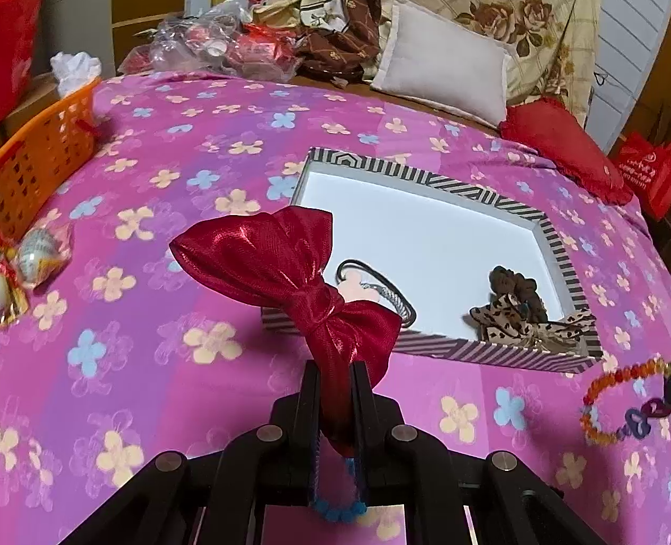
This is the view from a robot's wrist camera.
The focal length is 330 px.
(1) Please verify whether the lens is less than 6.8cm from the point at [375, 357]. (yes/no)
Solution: No.
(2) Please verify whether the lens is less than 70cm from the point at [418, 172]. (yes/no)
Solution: Yes.
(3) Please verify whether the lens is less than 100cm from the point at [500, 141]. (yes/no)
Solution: Yes.
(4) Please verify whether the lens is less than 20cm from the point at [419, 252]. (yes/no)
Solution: No.
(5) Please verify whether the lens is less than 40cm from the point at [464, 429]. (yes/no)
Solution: Yes.
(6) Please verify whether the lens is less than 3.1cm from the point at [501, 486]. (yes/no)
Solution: No.
